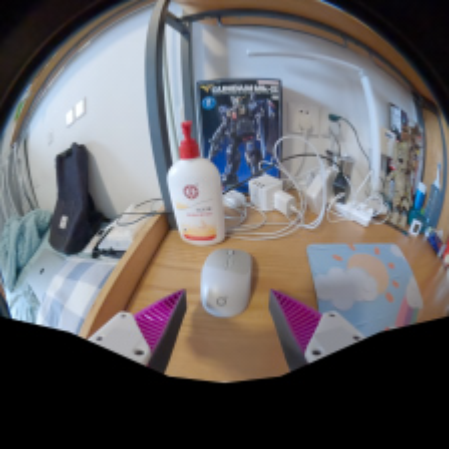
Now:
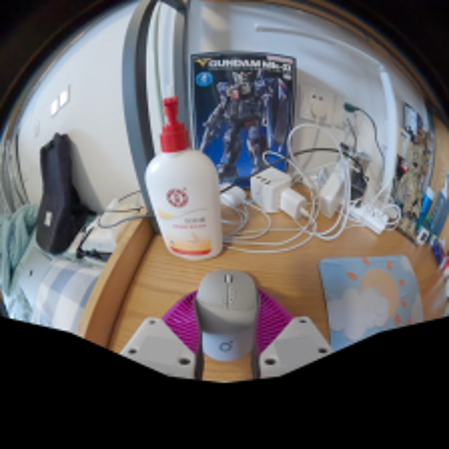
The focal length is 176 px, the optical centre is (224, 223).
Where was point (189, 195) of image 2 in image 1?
[200, 189]
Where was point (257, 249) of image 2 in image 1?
[254, 237]
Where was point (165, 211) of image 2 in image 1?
[181, 203]
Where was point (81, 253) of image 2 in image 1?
[97, 252]
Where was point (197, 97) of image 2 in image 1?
[203, 118]
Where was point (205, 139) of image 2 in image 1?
[211, 153]
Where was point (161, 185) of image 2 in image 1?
[179, 183]
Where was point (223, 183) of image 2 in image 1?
[227, 189]
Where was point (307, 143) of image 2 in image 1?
[298, 153]
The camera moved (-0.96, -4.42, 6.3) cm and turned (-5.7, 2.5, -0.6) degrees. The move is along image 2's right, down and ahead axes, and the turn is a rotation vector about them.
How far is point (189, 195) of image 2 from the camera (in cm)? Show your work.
Match in image 1: (200, 189)
Lens distortion: small
Without the rotation = (200, 189) rotated by (5.7, -2.5, 0.6) degrees = (192, 170)
Parallax in y = 170 - 195 = -25 px
Pixels from centre = 170 - 223 = -53 px
Depth = (focal length * move down - pixels from centre * move ahead) / parallax = (176 * (-4.42) - (-53) * 6.3) / (-25) = (-777.92 - (-333.9)) / (-25) = -444.02 / (-25) = 17.8 cm
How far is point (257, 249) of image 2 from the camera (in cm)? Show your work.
Match in image 1: (254, 237)
Lens distortion: small
Without the rotation = (254, 237) rotated by (5.7, -2.5, 0.6) degrees = (246, 220)
Parallax in y = 220 - 249 = -29 px
Pixels from centre = 220 - 223 = -3 px
Depth = (focal length * move down - pixels from centre * move ahead) / parallax = (176 * (-4.42) - (-3) * 6.3) / (-29) = (-777.92 - (-18.9)) / (-29) = -759.02 / (-29) = 26.2 cm
